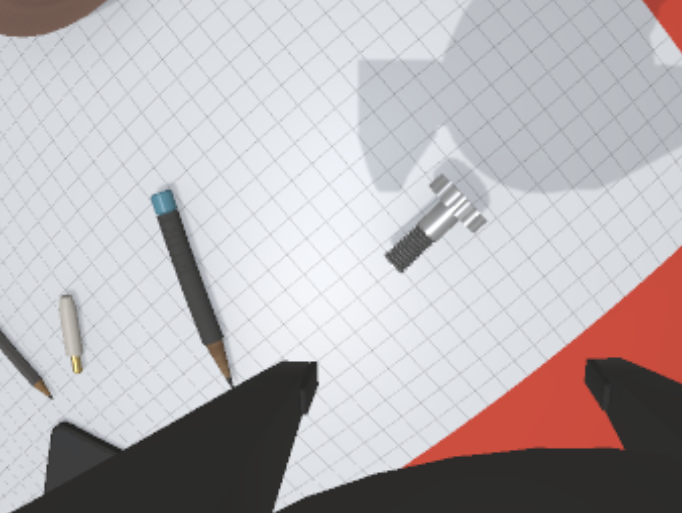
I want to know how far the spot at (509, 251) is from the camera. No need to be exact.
about 11 in

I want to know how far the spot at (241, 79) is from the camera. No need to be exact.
about 10 in

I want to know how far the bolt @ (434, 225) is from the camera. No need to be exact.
about 10 in

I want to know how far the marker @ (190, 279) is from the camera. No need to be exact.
about 11 in

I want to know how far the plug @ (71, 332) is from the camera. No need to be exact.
about 12 in

